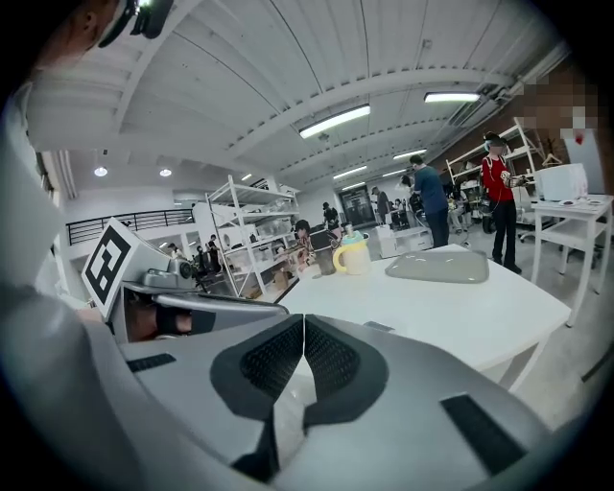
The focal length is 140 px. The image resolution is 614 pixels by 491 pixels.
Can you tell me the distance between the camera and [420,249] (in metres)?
2.27

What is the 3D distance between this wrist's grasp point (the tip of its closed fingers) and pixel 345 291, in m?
0.44

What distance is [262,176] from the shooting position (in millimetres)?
3478

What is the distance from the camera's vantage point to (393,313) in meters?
0.31

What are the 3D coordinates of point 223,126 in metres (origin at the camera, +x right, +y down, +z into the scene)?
(-1.304, -1.822, 1.722)

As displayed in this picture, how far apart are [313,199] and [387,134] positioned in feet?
10.74

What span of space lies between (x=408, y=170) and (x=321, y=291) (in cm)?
653.3

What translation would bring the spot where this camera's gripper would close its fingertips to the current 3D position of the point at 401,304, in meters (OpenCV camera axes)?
(0.258, 0.112, 0.217)

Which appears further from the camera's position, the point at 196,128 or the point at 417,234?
the point at 417,234

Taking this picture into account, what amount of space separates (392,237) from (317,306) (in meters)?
2.54

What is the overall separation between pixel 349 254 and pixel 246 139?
269.0cm

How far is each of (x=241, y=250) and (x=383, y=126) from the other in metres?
4.11

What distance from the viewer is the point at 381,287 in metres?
0.44

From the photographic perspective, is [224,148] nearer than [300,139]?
Yes

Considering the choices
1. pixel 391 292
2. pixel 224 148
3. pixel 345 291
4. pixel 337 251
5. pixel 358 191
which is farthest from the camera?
pixel 358 191

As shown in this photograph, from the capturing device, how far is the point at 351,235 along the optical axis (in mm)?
603

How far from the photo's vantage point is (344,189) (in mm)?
5215

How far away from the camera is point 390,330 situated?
23.6cm

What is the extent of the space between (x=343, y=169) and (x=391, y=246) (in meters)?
3.71

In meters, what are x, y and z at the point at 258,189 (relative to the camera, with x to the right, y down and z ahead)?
(-0.781, -0.864, 2.235)

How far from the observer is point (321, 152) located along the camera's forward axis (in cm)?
355.9

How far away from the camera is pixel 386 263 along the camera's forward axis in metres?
0.61

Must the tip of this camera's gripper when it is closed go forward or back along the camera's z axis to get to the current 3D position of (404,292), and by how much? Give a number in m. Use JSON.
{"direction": "forward", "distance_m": 0.258}

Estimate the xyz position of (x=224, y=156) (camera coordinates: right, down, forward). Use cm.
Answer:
(-151.9, -159.6, 227.2)

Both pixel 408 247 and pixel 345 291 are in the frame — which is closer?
pixel 345 291

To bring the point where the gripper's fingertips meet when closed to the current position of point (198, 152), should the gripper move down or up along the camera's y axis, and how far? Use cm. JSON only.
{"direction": "up", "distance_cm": 152.5}

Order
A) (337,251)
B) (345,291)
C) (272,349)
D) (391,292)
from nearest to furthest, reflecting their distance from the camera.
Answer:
(272,349)
(391,292)
(345,291)
(337,251)
